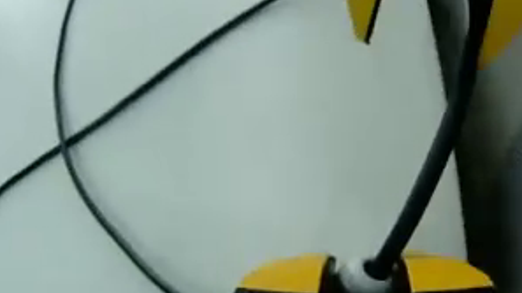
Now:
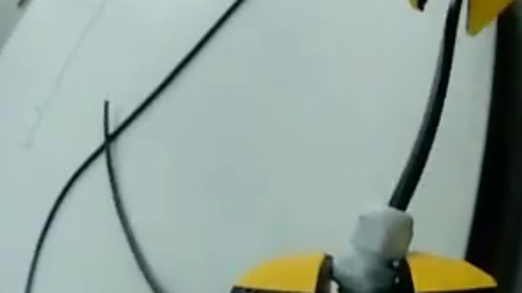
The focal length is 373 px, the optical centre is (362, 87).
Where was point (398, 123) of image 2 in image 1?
[344, 109]
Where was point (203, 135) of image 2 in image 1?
[132, 164]
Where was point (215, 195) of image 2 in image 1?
[165, 226]
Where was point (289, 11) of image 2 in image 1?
[196, 16]
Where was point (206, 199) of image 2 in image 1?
[156, 232]
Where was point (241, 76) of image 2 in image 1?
[159, 91]
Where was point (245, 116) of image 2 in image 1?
[175, 133]
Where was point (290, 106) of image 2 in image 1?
[224, 113]
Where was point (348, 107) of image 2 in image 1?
[288, 103]
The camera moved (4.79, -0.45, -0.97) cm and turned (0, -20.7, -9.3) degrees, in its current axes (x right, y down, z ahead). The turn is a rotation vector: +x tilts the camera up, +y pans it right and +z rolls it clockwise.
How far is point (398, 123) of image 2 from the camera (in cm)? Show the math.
Same point in image 1: (344, 109)
Lens distortion: small
With the camera's turn undone = (344, 109) rotated by (0, 20.7, 9.3) degrees = (479, 118)
Parallax in x = 479 − 398 = 81 px
Pixels from centre = 479 − 362 = 117 px
Depth = (focal length × move right − pixels from centre × move ahead) / parallax = (373 × 4.79 − 117 × (-0.97)) / 81 = (1786.67 − (-113.49)) / 81 = 1900.16 / 81 = 23.5 cm
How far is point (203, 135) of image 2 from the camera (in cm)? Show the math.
Same point in image 1: (132, 164)
Lens distortion: too large to triangulate
Depth by eye ≈ 28.0 cm
